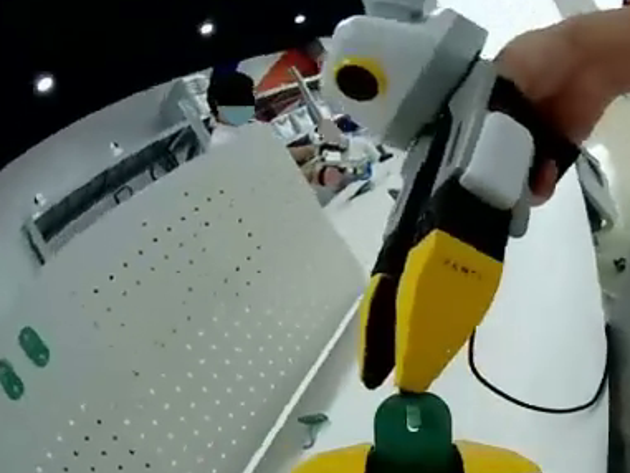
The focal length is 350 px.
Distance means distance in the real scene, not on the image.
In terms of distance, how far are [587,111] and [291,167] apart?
0.511 meters

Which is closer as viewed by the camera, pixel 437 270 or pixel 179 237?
pixel 437 270

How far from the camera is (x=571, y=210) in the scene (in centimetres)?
47.4

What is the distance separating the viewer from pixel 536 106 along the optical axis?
5.62 inches

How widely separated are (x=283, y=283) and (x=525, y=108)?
0.457 m

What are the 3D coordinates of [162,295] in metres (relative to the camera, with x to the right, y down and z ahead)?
(-0.195, 0.066, 0.407)

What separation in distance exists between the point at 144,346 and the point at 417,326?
0.377 meters

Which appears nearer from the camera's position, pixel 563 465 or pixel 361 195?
pixel 563 465

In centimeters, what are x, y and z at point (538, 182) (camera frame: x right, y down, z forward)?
(11.6, -3.2, 15.7)

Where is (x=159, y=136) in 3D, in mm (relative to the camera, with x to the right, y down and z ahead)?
(-1267, -800, 2513)

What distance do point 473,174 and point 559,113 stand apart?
4.05 inches

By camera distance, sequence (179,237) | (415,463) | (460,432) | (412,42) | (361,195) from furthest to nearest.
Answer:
(361,195) → (179,237) → (460,432) → (412,42) → (415,463)

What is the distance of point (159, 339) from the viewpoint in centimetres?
38.7

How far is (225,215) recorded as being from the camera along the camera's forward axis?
0.500 metres

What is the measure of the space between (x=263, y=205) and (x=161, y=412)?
13.26 inches

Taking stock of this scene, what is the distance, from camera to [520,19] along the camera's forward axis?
4020 millimetres

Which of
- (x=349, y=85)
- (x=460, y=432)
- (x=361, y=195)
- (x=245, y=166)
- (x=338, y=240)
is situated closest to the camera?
(x=349, y=85)

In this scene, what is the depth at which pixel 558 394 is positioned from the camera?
0.779 ft

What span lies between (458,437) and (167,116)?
3.365 meters

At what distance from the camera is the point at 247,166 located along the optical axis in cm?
55.0

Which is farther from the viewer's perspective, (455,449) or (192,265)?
(192,265)

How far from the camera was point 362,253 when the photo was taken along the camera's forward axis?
0.868 m

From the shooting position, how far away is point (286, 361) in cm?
50.4
